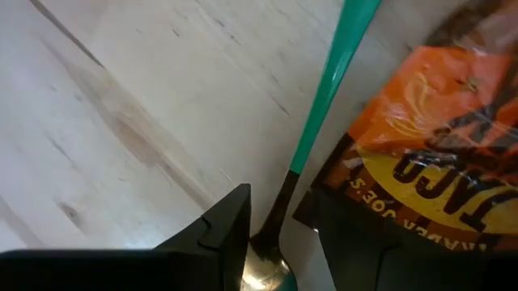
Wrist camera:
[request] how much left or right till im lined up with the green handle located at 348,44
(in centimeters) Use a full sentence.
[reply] Lining my fingers up with the green handle located at 348,44 takes a sideways move of 2.2 centimeters to the right.
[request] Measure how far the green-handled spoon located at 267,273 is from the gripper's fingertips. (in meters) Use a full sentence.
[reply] The distance from the fingertips to the green-handled spoon located at 267,273 is 0.043 meters.
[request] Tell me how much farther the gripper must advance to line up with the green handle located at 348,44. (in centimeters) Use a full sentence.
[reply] The axial distance from the jaws to the green handle located at 348,44 is 0.8 centimeters.
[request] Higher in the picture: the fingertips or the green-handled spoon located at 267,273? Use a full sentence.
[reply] In the picture, the fingertips appear higher than the green-handled spoon located at 267,273.
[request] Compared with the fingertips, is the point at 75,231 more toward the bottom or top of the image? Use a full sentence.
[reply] The point at 75,231 is closer to the bottom edge than the fingertips.
